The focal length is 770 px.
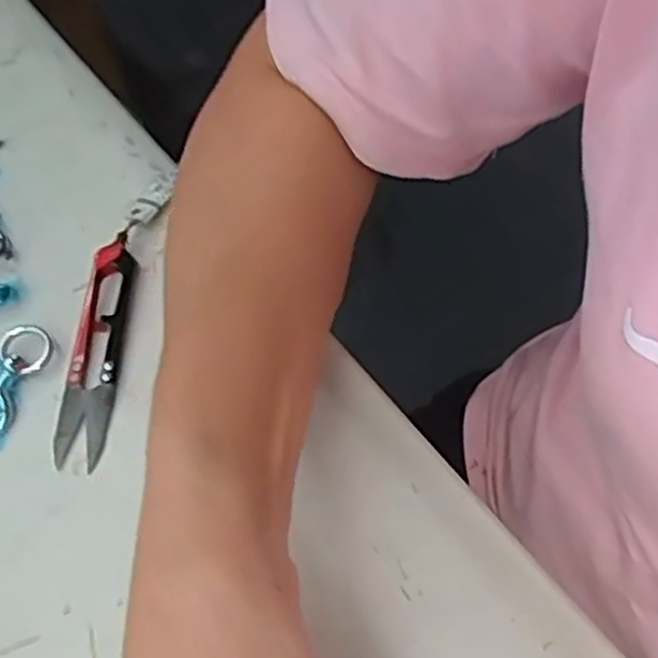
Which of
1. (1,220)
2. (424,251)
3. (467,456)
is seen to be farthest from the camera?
(424,251)

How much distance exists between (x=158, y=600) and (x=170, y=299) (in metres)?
0.11

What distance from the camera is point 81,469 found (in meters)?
0.33

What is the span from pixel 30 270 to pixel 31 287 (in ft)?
0.03

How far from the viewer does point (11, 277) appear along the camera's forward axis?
1.266 feet

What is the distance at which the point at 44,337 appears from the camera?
1.193ft

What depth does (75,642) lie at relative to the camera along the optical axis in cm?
28.6

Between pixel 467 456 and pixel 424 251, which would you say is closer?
pixel 467 456

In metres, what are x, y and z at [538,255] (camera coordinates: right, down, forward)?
(0.155, -0.052, 0.571)

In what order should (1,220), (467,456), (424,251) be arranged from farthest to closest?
(424,251), (467,456), (1,220)

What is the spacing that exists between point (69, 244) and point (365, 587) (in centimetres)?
22.4

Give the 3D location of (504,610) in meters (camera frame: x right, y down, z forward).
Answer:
(0.064, 0.102, 0.261)

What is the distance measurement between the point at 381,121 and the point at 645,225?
0.359ft

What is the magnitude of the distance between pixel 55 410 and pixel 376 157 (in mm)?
172

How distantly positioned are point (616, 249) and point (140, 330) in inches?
8.24

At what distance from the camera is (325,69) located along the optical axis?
1.010ft

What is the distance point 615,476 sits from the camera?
302mm

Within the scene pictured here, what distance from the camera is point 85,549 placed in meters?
0.31

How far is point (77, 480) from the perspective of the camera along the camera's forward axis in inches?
12.79

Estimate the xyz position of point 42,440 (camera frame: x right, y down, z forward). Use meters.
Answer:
(-0.120, 0.049, 0.335)

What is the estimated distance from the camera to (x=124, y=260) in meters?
0.38
